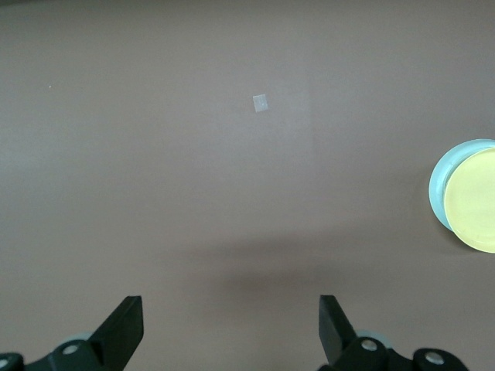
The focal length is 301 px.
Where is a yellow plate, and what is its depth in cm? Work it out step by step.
Location: (474, 203)
Opposite edges: (469, 157), (469, 245)
Size in the image = 245 − 157 = 88 px
Actual size ≈ 15.5 cm
Depth = focal length × actual size ÷ size in the image = 301 × 15.5 ÷ 88 = 53.0 cm
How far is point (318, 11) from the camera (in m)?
0.53
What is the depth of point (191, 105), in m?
0.56
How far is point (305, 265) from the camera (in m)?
0.57
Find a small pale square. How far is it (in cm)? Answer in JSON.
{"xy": [260, 102], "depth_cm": 55.2}
